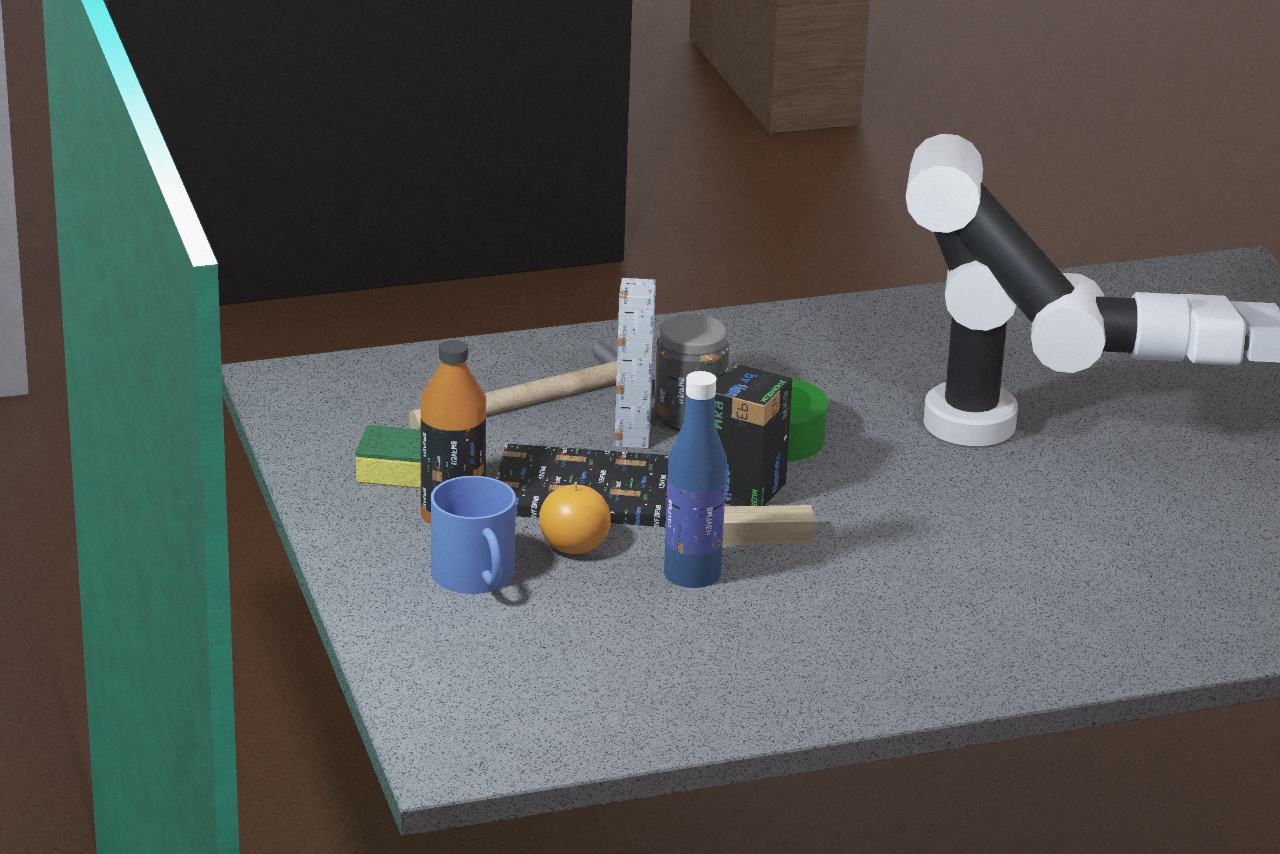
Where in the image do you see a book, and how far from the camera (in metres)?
[597,470], 3.483 metres

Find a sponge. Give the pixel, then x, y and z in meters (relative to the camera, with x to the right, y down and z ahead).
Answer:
(389, 456), at (-0.271, 0.032, 3.449)

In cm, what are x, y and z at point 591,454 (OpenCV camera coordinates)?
(-5.4, 3.0, 351.3)

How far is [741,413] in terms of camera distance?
339.5 cm

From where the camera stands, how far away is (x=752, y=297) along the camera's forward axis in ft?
17.762

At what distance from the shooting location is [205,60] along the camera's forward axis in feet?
16.745

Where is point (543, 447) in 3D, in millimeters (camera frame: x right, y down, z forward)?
(-107, 23, 3524)

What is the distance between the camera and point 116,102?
2.947 meters

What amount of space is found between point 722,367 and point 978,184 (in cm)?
35.7

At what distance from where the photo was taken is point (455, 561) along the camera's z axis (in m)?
3.265

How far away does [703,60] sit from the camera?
20.736 feet

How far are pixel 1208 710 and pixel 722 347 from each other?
1157 millimetres

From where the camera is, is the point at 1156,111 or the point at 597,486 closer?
the point at 597,486

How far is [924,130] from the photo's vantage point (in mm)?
6053

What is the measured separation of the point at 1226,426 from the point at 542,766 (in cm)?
104.0

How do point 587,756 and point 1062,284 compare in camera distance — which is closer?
point 587,756

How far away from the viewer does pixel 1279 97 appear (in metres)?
6.248

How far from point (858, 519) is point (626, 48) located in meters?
2.037

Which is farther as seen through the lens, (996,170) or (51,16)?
(996,170)
